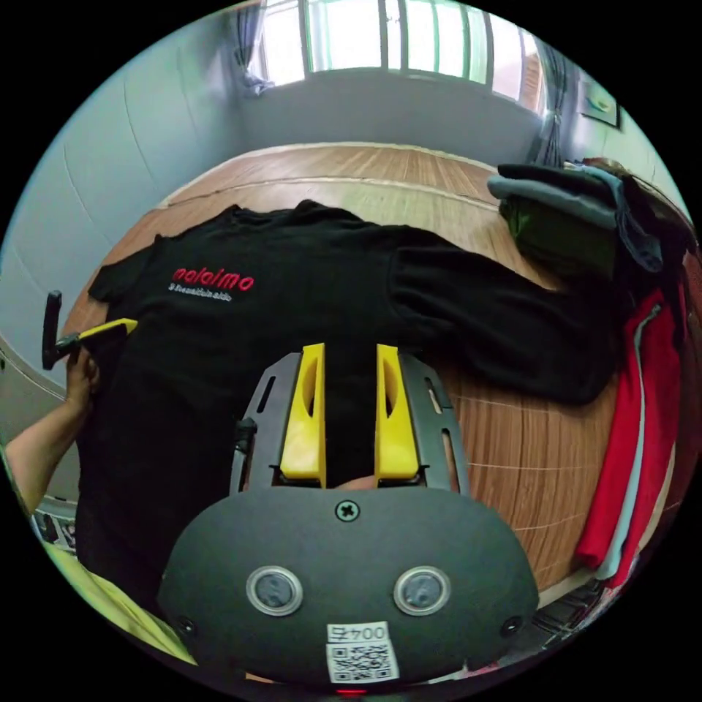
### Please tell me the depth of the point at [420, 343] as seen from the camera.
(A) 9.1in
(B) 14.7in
(A) 9.1in

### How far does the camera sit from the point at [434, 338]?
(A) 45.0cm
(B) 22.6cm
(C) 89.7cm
(B) 22.6cm

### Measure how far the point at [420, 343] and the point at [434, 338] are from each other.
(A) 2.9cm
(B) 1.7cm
(B) 1.7cm

